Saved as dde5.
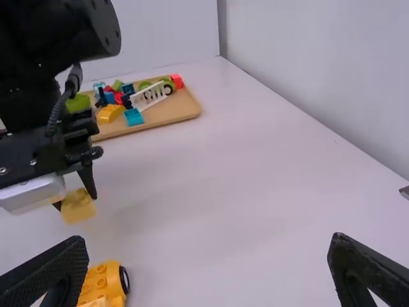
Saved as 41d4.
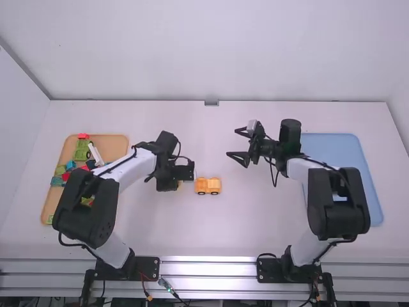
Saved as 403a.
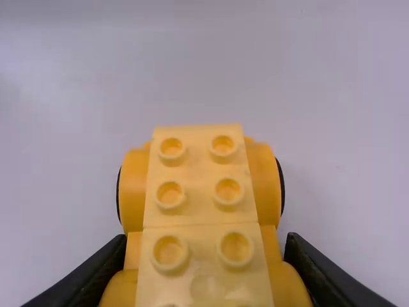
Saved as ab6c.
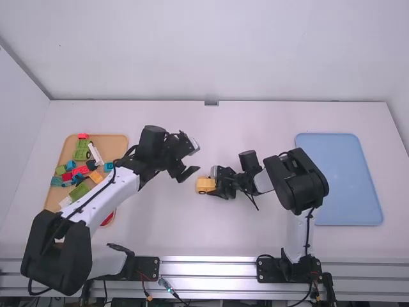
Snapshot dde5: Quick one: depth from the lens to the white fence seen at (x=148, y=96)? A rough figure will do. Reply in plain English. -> Depth: 590 mm.
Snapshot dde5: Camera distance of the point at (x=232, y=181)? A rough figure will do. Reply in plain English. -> 380 mm from the camera.
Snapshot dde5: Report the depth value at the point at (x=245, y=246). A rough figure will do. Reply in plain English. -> Somewhere near 292 mm.
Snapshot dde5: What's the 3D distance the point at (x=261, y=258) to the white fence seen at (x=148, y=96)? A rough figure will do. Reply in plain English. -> ~449 mm
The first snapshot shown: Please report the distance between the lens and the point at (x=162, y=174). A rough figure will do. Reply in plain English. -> It's 405 mm away.
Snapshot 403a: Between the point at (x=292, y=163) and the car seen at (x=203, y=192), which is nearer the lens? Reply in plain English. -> The car seen at (x=203, y=192) is closer.
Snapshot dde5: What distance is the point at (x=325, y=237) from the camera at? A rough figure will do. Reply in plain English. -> That's 293 mm.
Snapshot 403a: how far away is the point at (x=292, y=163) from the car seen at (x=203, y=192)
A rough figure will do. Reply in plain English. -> Approximately 70 mm.
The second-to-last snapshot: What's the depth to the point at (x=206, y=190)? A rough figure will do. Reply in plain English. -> Roughly 72 mm from the viewpoint.
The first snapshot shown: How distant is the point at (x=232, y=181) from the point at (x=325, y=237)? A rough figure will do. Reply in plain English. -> Roughly 144 mm in a straight line.
